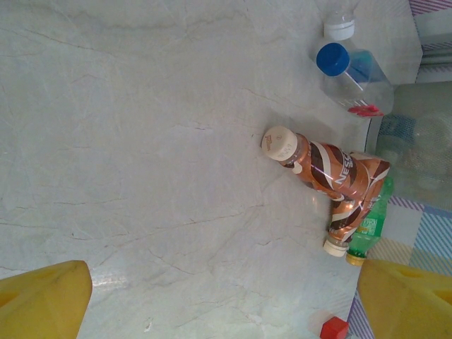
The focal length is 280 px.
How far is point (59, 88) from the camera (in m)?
0.149
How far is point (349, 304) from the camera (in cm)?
63.5
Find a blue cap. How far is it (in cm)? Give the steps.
Location: (333, 58)
Endpoints: (322, 48), (344, 71)
Size in the image = √((344 - 322)² + (71 - 48)²) = 32 px
True size ≈ 3.4 cm
Depth = focal length × true size / size in the image = 280 × 3.4 / 32 = 29.8 cm
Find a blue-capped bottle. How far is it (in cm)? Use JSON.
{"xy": [357, 84], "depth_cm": 31.0}
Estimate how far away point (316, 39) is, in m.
0.317
